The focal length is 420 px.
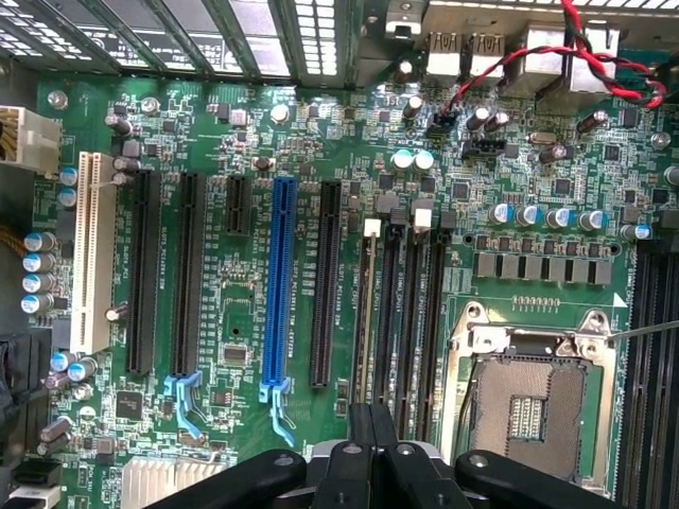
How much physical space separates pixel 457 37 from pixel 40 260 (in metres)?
0.203

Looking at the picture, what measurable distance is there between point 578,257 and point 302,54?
14.9 centimetres

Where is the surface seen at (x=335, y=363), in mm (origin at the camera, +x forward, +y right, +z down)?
(192, -1, 48)

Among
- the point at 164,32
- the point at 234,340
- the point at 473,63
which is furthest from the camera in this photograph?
the point at 234,340

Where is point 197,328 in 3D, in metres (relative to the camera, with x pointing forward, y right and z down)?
(0.192, -0.065, 0.032)

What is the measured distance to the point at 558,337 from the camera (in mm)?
190

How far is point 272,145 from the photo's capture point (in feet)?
0.622

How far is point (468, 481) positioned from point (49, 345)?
19.1 cm

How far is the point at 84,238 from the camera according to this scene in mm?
176

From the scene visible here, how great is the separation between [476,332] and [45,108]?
0.221 metres

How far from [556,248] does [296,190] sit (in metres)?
0.121

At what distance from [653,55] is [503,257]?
0.344 feet

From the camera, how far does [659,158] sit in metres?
0.188

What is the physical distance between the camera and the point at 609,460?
0.629ft

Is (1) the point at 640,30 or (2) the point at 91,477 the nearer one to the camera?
(1) the point at 640,30

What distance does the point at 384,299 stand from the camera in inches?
7.40

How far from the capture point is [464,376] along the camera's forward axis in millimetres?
191

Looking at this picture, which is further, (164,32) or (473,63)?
(473,63)

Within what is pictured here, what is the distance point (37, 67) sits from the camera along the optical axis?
18.5 centimetres

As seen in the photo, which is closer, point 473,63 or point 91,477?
point 473,63

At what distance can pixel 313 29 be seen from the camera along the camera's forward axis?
13.8cm

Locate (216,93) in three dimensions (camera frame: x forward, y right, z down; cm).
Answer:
(18.9, -5.5, -7.5)

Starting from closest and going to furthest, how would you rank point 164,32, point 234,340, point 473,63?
point 164,32
point 473,63
point 234,340
